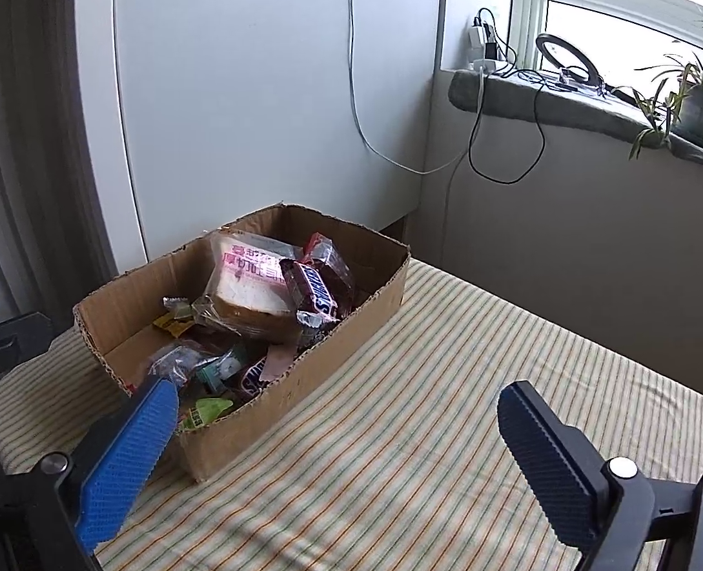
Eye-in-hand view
pixel x=415, y=563 depth ... 7.4 inches
the bagged bread slice at x=248, y=281 depth ... 11.9 inches
the striped cloth at x=397, y=507 depth ... 8.6 inches
the white panel at x=268, y=88 depth ... 16.5 inches
pixel x=297, y=397 depth ... 10.6 inches
pixel x=39, y=111 depth ... 12.0 inches
